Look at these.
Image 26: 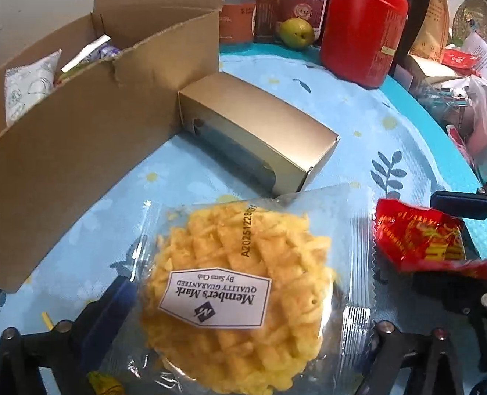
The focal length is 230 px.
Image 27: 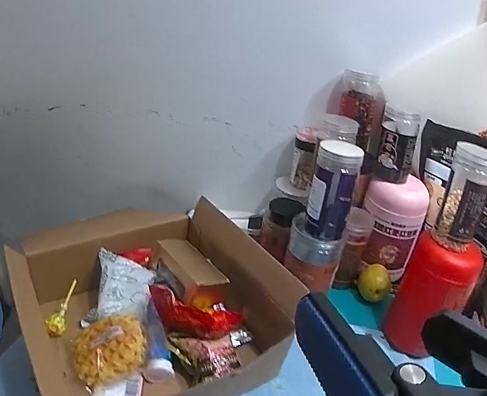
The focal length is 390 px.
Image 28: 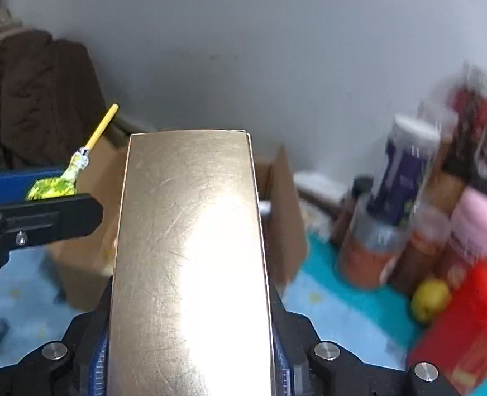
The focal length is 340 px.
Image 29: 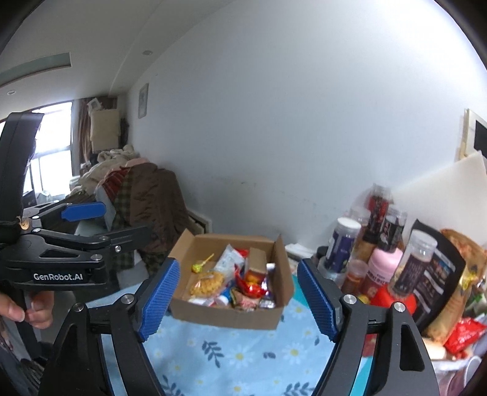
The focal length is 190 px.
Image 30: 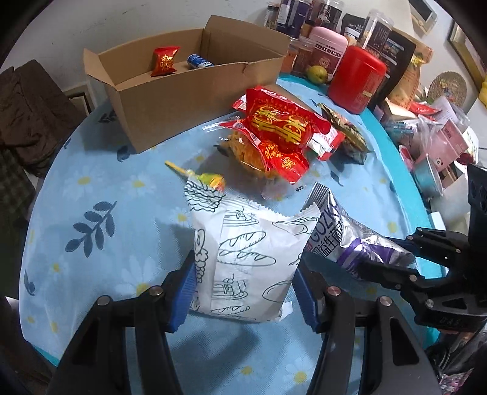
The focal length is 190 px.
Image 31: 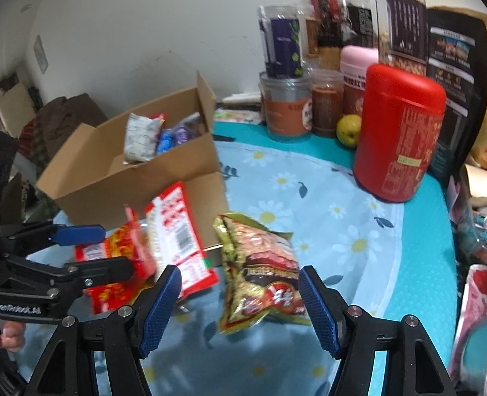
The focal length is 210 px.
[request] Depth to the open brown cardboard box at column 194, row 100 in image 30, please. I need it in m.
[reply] It's roughly 0.180 metres from the lens.
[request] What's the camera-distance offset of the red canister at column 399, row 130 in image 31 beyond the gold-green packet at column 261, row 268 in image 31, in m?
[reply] The red canister at column 399, row 130 in image 31 is 0.021 metres farther back.
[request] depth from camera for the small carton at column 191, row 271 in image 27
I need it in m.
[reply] Roughly 0.422 metres from the viewpoint.
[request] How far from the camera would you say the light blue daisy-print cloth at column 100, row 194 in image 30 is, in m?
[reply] The light blue daisy-print cloth at column 100, row 194 in image 30 sits about 0.146 metres away.
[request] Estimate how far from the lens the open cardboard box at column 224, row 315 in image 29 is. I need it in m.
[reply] Somewhere near 0.311 metres.
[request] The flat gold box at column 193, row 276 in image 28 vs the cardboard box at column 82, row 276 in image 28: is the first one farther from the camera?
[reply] nope
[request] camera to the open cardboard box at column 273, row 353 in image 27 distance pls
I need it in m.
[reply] Depth: 0.372 metres.
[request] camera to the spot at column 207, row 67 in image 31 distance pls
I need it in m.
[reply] 0.532 metres from the camera.
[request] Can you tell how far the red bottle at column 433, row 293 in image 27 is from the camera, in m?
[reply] 0.430 metres, roughly.
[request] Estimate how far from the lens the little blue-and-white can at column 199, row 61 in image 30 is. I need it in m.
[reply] The little blue-and-white can at column 199, row 61 in image 30 sits about 0.268 metres away.
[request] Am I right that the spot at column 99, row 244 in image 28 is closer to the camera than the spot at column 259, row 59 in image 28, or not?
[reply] yep
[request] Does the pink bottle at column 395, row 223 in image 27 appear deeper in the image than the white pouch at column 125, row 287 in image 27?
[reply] yep
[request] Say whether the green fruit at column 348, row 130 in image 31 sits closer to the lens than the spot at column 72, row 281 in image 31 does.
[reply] nope
